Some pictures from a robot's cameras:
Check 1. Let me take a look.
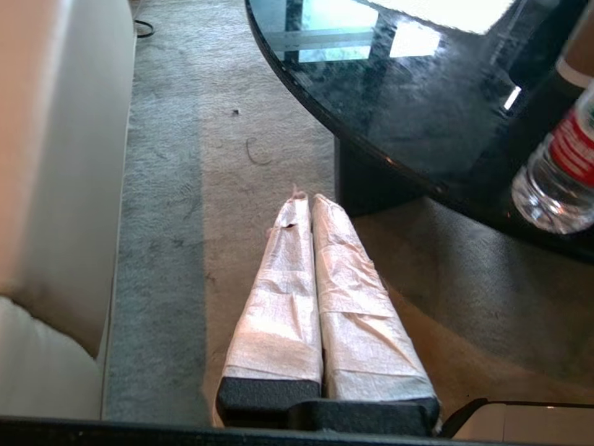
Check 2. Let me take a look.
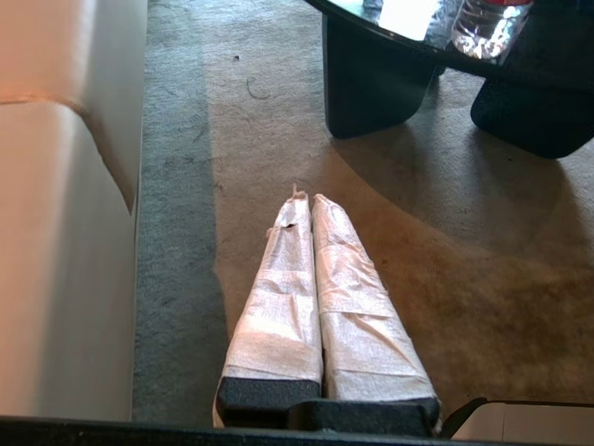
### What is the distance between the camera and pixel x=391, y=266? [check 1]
82.2 cm from the camera.

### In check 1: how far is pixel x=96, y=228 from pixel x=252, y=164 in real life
Around 48.5 cm.

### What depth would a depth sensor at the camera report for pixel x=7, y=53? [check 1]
Roughly 45.0 cm.

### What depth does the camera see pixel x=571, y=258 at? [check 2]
85.9 cm or so.

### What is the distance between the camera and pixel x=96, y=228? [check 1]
About 51.6 cm.

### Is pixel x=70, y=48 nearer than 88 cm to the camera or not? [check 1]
Yes.

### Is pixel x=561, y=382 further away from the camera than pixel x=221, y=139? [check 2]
No.

